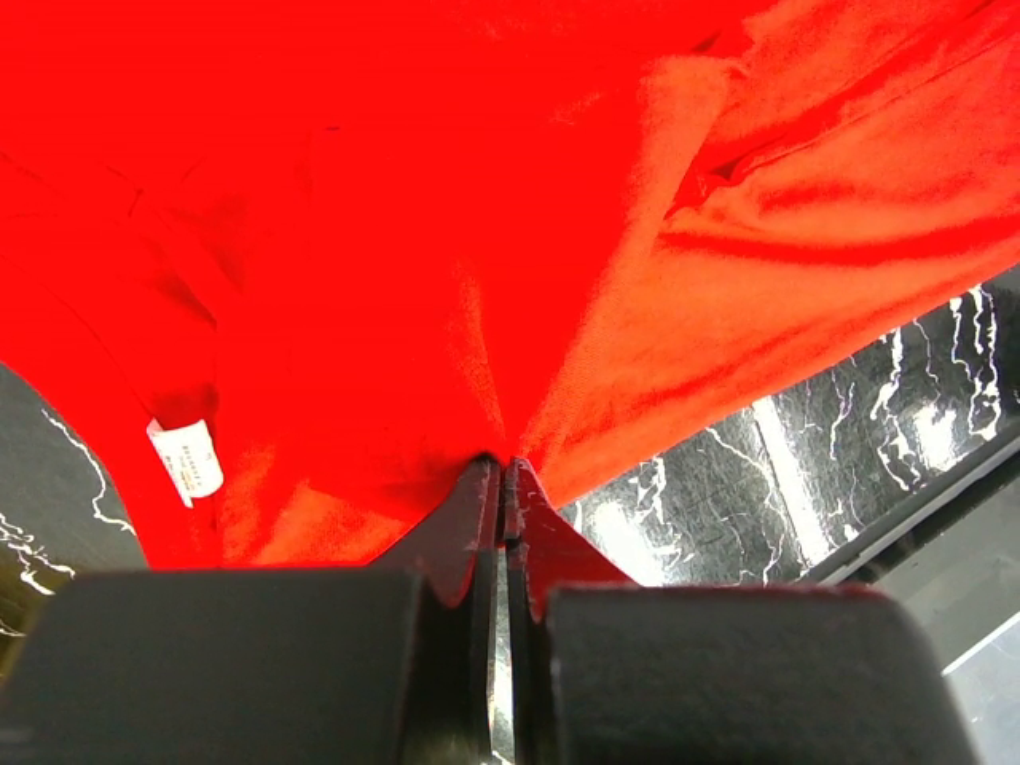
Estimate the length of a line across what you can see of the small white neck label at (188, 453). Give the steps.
Physical size ≈ 1.6 cm
Opposite edges: (166, 466), (211, 442)
Apparent size = √((211 - 166)² + (466 - 442)²) = 51 px
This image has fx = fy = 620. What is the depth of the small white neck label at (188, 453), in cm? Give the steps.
Distance = focal length × physical size / apparent size = 620 × 1.6 / 51 = 19.5 cm
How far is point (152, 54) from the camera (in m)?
0.177
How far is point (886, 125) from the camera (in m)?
0.261
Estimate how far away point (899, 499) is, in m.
0.357
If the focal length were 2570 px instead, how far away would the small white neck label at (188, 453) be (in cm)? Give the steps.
Distance = focal length × physical size / apparent size = 2570 × 1.6 / 51 = 80.6 cm
